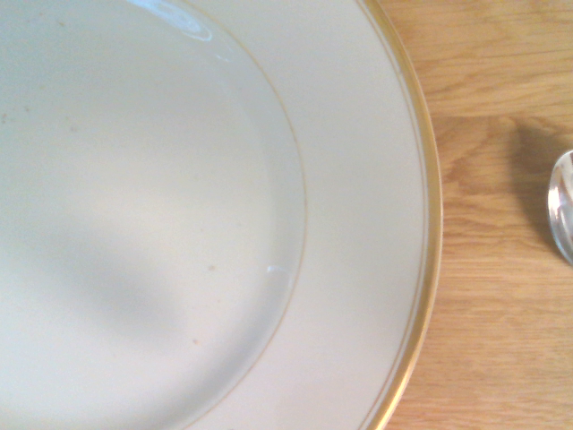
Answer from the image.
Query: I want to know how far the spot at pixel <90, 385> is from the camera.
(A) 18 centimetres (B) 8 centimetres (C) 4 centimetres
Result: (A) 18 centimetres
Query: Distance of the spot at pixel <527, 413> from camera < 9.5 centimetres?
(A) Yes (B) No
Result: (B) No
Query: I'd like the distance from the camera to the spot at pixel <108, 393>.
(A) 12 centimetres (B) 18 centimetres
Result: (B) 18 centimetres
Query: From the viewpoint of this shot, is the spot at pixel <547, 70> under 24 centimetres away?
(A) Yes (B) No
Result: (A) Yes
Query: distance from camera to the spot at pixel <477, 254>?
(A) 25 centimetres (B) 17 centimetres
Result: (B) 17 centimetres
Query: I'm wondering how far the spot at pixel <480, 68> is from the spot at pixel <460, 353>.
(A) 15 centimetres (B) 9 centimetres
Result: (B) 9 centimetres
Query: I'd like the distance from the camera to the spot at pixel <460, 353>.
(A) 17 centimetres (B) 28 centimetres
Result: (A) 17 centimetres
